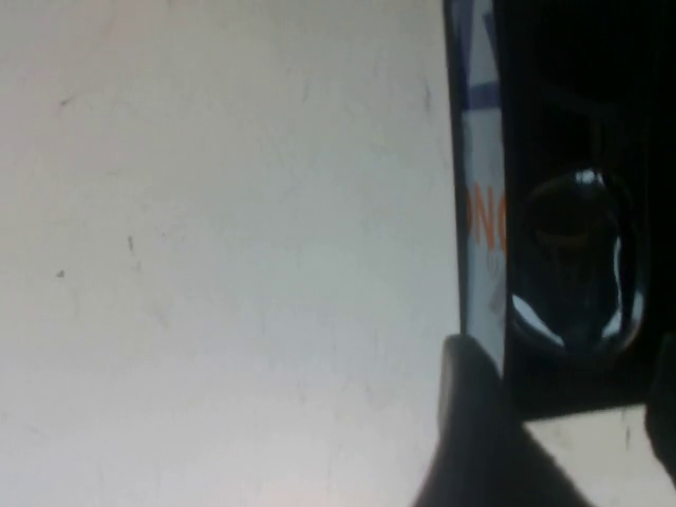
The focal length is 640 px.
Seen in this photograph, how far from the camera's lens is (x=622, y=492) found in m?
0.25

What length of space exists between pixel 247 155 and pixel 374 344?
7.9 centimetres

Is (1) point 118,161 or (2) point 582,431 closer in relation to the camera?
(1) point 118,161

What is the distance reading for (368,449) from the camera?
0.768 ft

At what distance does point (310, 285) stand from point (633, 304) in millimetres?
102

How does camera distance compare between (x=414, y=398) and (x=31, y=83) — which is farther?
(x=414, y=398)

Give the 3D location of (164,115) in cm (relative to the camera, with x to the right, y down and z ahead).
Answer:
(-5.5, -4.8, 20.5)

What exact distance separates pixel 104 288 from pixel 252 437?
0.07 meters

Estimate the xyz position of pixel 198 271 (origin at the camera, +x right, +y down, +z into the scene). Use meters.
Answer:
(-0.046, 0.002, 0.215)

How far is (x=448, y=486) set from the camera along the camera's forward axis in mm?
69

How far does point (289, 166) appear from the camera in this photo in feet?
0.70

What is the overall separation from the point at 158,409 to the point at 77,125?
9.8 centimetres

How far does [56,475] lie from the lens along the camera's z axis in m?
0.22

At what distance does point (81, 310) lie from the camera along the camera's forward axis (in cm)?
21.2

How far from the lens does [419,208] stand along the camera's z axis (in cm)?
22.1

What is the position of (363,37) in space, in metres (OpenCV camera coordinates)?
(0.009, -0.074, 0.209)

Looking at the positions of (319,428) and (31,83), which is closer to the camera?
(31,83)

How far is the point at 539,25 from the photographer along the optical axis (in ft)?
0.61

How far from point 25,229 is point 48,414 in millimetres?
63

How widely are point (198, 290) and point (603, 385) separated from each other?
0.13 metres

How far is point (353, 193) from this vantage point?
0.712 ft
